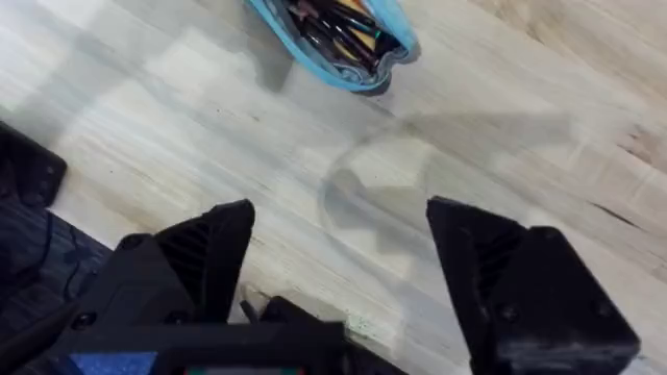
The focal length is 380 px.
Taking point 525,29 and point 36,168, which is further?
point 36,168

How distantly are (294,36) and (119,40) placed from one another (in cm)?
23.1

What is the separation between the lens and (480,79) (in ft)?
1.259

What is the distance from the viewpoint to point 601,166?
0.382 m

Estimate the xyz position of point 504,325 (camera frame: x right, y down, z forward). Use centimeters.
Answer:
(4.4, 3.8, 10.0)

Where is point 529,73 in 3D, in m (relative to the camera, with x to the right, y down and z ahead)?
(0.190, -0.108, 0.376)

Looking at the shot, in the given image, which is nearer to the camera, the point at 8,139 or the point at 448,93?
the point at 448,93

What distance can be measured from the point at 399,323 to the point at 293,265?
140 mm

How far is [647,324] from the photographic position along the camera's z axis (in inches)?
15.84

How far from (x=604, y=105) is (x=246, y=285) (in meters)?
0.431

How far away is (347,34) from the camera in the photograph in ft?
1.194

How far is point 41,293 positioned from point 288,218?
1.686 metres

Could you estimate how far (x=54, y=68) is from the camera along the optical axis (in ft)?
1.460

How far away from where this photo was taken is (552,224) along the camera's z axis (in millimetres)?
399

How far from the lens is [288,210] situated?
0.436 m

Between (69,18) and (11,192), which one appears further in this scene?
(11,192)

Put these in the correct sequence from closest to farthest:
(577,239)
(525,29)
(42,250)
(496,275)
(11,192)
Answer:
(496,275)
(525,29)
(577,239)
(11,192)
(42,250)

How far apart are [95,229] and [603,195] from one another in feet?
1.907

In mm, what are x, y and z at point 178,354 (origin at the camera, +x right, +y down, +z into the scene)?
(-40, 43, 95)

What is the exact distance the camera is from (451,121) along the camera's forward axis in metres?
0.395

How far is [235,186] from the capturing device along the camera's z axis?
44.0 centimetres

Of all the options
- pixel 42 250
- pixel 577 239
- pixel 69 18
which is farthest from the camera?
pixel 42 250

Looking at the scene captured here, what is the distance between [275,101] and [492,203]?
0.257m
